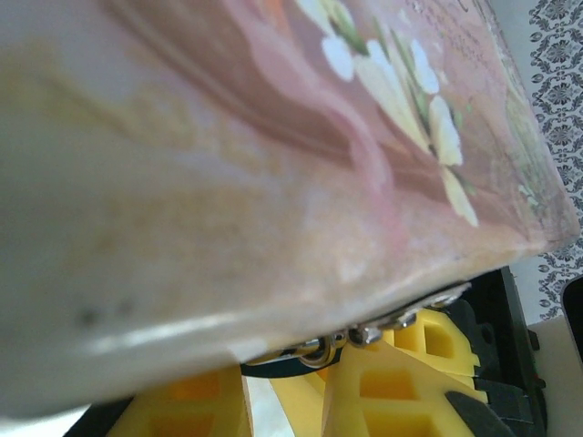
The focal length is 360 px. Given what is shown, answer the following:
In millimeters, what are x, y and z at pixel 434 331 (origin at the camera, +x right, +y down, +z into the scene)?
(49, 36, 117)

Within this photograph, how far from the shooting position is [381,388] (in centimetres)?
7.0

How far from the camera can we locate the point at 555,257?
0.559m

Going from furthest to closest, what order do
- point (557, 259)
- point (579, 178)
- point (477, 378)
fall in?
point (557, 259) > point (579, 178) > point (477, 378)

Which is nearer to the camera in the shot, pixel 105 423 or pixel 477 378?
pixel 105 423

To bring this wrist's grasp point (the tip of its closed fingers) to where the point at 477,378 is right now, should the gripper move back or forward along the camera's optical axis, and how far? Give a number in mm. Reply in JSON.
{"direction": "forward", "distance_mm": 21}

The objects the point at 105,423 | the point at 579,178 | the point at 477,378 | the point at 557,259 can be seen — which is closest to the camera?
the point at 105,423

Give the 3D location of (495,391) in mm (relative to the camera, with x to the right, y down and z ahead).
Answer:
(66, 54, 112)

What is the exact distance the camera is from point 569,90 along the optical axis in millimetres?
514

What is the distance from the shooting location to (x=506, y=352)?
0.125m

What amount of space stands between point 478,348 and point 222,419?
98 mm

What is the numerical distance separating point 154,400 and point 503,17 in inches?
27.36

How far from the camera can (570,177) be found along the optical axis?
0.531 meters

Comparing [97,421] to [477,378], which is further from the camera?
[477,378]

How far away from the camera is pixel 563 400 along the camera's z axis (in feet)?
0.411

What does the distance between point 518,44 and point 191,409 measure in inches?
26.79

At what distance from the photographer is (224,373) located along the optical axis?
0.071m

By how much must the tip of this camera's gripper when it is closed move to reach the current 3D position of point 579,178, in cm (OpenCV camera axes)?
(43.4, -9.7, 43.0)

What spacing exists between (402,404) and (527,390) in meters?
0.089

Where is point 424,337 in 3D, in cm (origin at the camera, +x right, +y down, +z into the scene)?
(4.4, 3.7, 11.3)

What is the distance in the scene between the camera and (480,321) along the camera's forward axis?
13.4 cm

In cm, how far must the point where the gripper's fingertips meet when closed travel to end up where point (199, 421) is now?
3.8

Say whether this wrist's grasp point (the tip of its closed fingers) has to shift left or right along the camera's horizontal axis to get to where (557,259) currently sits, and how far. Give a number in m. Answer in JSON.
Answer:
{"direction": "right", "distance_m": 0.428}

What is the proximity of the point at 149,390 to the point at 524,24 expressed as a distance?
2.262ft

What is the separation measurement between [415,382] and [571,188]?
0.623 meters

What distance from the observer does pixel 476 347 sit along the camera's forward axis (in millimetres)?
120

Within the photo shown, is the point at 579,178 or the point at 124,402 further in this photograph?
the point at 579,178
